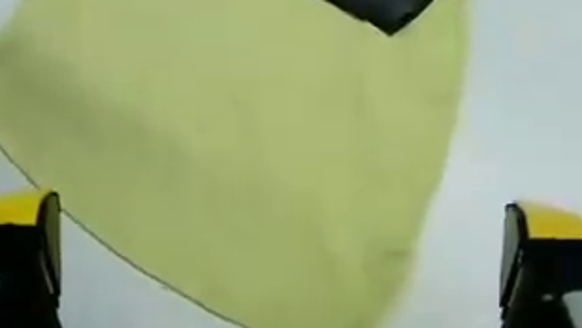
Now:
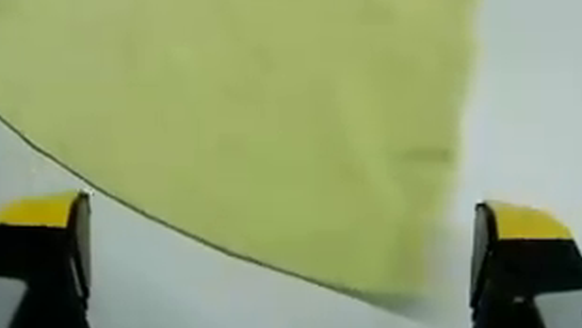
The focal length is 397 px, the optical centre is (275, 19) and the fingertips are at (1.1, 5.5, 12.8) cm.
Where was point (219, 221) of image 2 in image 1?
[199, 280]
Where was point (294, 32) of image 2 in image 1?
[286, 126]
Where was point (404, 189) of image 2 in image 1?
[368, 277]
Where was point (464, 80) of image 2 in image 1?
[437, 183]
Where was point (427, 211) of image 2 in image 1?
[387, 298]
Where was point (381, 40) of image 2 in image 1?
[365, 142]
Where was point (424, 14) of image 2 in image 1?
[409, 121]
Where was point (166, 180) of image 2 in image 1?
[156, 239]
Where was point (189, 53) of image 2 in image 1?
[187, 129]
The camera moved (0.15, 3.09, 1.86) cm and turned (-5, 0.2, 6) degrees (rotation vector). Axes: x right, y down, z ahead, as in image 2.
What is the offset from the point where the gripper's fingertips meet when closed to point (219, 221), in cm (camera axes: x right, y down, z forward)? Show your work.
In image 1: (199, 280)
Lens distortion: too large to triangulate
Depth ≈ 13.9 cm
Right of the camera ≈ -2.2 cm
Down from the camera ≈ 7.8 cm
Offset = (right, down, depth) − fingertips = (-2.2, 7.8, 13.9) − (1.1, 5.5, 12.8) = (-3.3, 2.3, 1.1) cm
Would the fingertips close on that exact spot? no
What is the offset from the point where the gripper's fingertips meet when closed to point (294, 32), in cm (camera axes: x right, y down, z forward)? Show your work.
In image 1: (286, 126)
Lens distortion: small
Without the rotation = (286, 126) rotated by (5, -0.2, -6) degrees = (294, 88)
Parallax in y = 88 − 32 = 56 px
Pixels from centre = 88 − 19 = 69 px
Depth = (focal length × move down − pixels from centre × move ahead) / parallax = (397 × 3.09 − 69 × 1.86) / 56 = (1226.73 − 128.34) / 56 = 1098.39 / 56 = 19.6 cm
Right of the camera = (x − centre x) × depth / focal length = (294 − 275) × 19.6 / 397 = 0.9 cm
Down from the camera = (y − centre y) × depth / focal length = (32 − 19) × 19.6 / 397 = 0.6 cm
Offset = (right, down, depth) − fingertips = (0.9, 0.6, 19.6) − (1.1, 5.5, 12.8) = (-0.2, -4.9, 6.8) cm
Would the fingertips close on that exact spot? no
